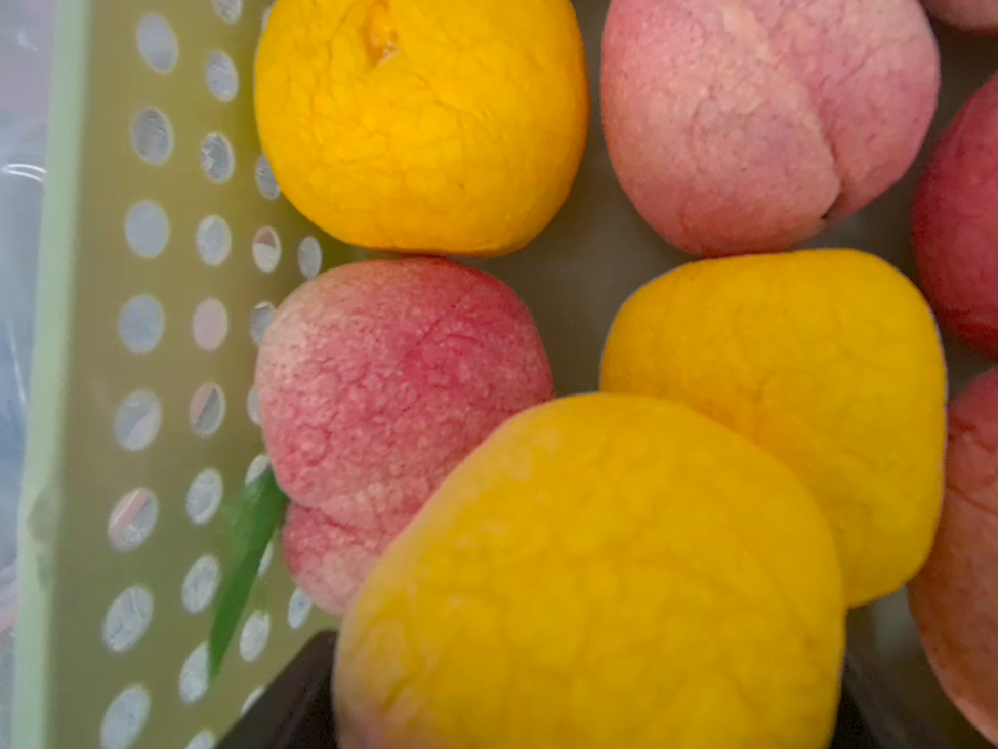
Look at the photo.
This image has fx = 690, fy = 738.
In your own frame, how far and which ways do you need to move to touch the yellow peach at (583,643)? 0.1 centimetres to the left, 2.6 centimetres up, 1.6 centimetres back
